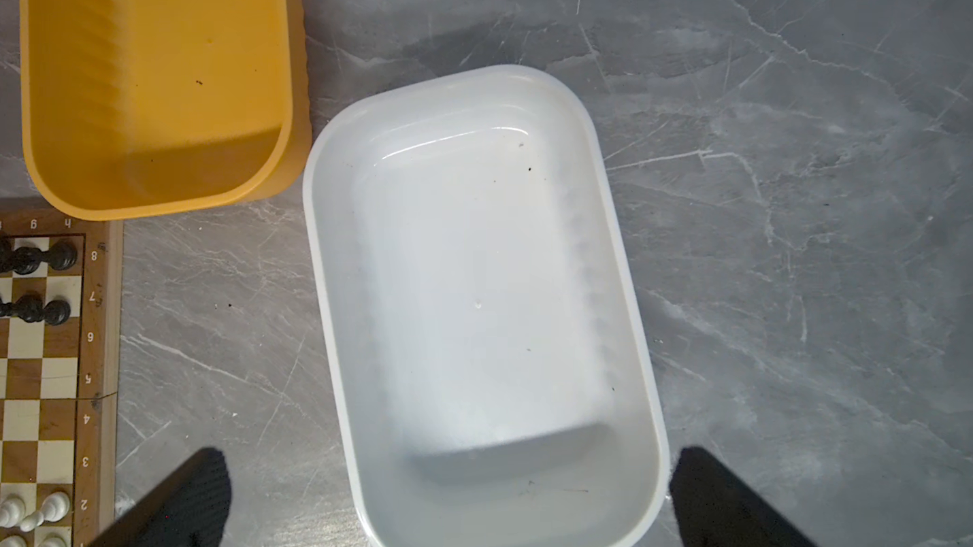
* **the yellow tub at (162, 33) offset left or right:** 20.7 centimetres to the left
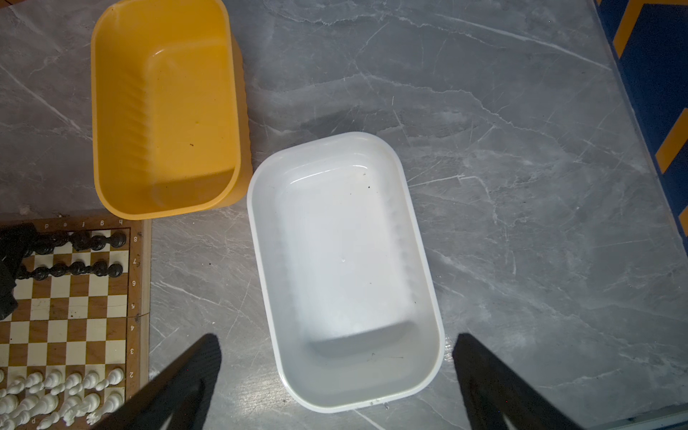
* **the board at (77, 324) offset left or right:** 31.7 centimetres to the left
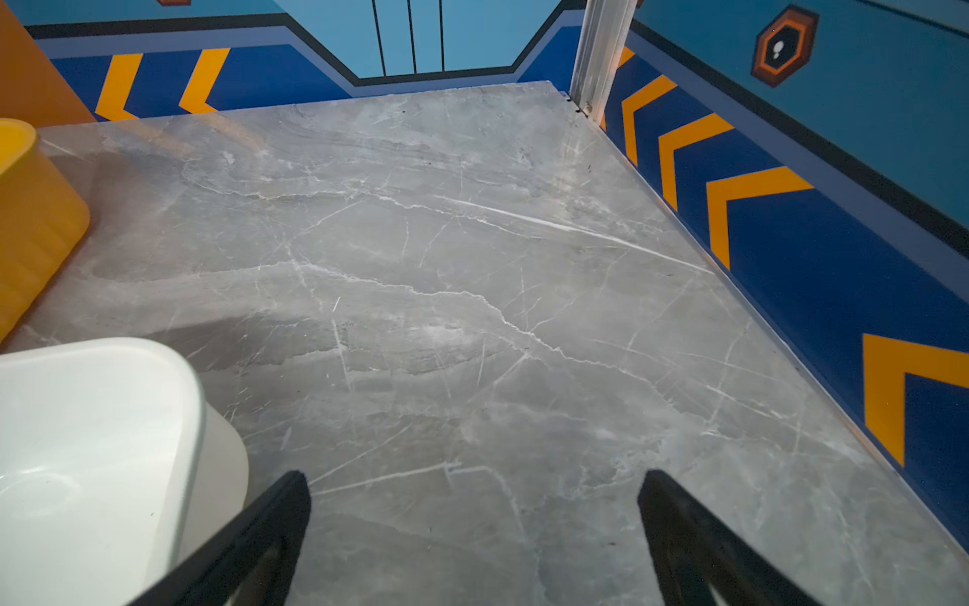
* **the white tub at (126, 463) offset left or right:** 17.0 centimetres to the left
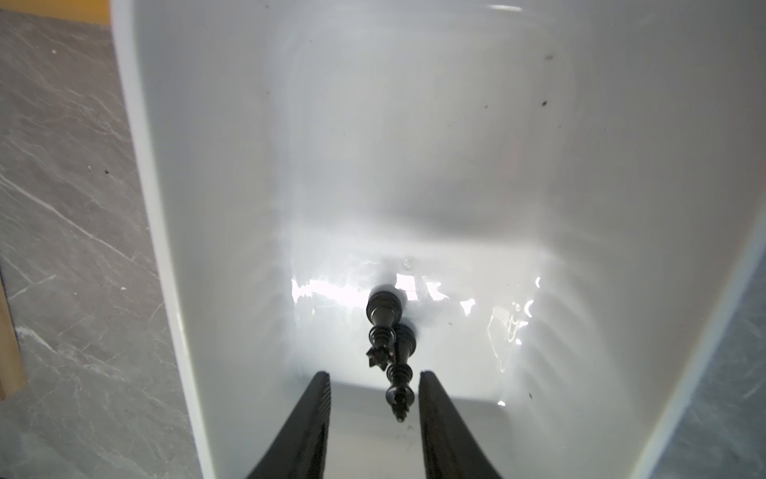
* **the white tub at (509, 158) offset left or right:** 6.5 centimetres to the right
